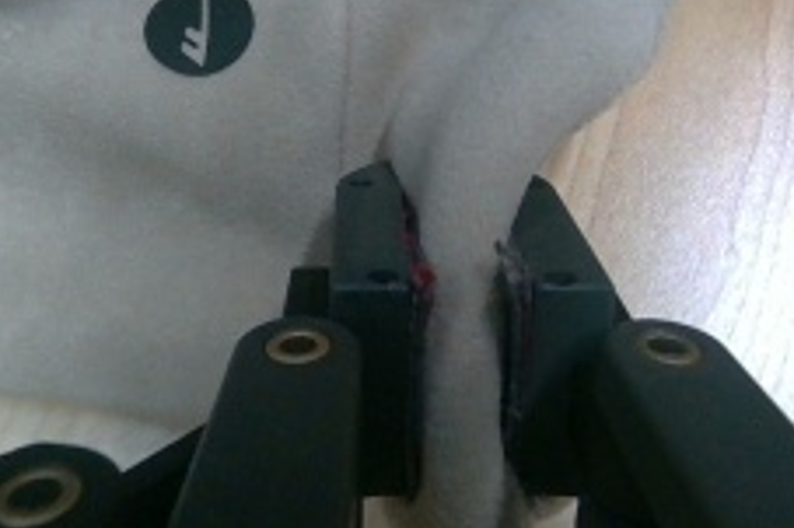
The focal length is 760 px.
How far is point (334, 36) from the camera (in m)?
0.12
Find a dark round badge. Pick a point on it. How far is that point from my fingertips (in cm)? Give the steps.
Where the fingertips would meet: pixel (432, 253), depth: about 11.4 cm
Dark round badge: pixel (201, 22), depth: about 13.1 cm
Ahead = object depth - fingertip depth = 13.1 - 11.4 = 1.7 cm
Right of the fingertips: about -3.8 cm
Down from the fingertips: about -3.9 cm
Distance = sqrt(ahead^2 + right^2 + down^2) = sqrt(1.7^2 + (-3.8)^2 + (-3.9)^2) = 5.7 cm
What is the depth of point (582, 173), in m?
0.13
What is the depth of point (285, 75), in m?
0.12
